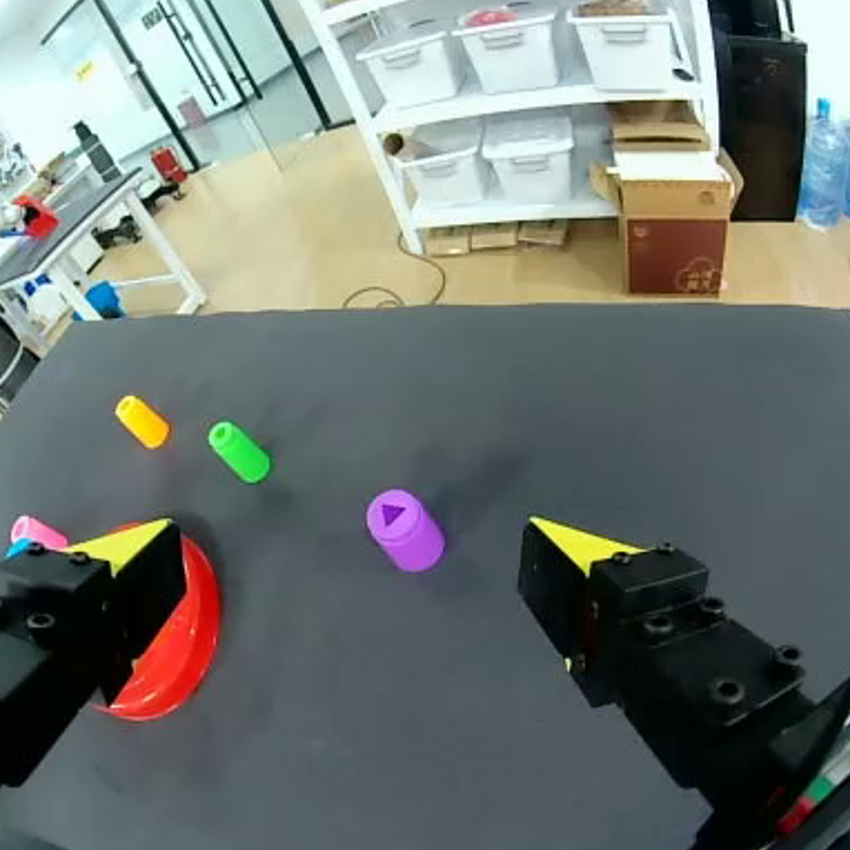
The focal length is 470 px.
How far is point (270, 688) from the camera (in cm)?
25.0
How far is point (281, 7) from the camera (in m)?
3.185
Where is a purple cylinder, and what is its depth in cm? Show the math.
Location: (399, 528)
Opposite edges: (381, 549), (427, 514)
Apparent span = √((427 - 381)² + (549 - 514)²) = 58 px
Real span ≈ 3.2 cm
Distance from the camera = focal length · real span / apparent span = 470 · 3.2 / 58 = 25.9 cm
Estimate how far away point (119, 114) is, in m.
4.130
